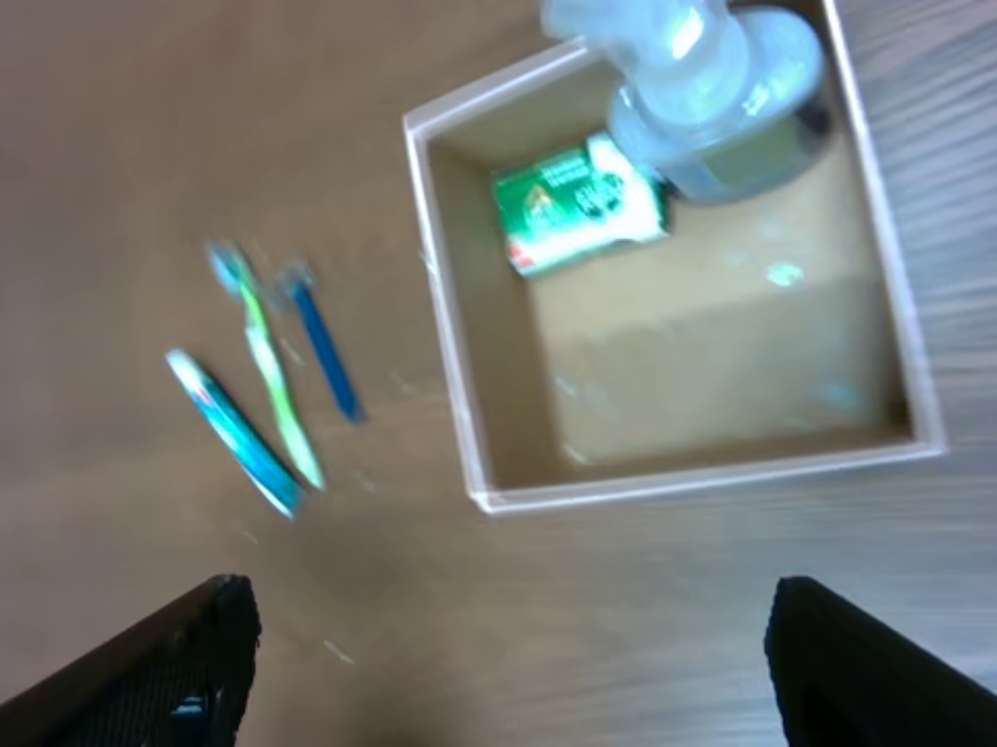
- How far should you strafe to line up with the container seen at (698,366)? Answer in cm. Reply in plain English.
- The lateral move that lines the hand up with the container seen at (698,366) is 10.5 centimetres to the right.
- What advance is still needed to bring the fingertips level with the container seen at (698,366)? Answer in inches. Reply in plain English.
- The forward offset of the container seen at (698,366) from the gripper's fingertips along the approach axis is 10.2 inches.
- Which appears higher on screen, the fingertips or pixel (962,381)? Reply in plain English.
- Pixel (962,381) is higher in the image.
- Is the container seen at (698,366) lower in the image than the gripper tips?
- No.
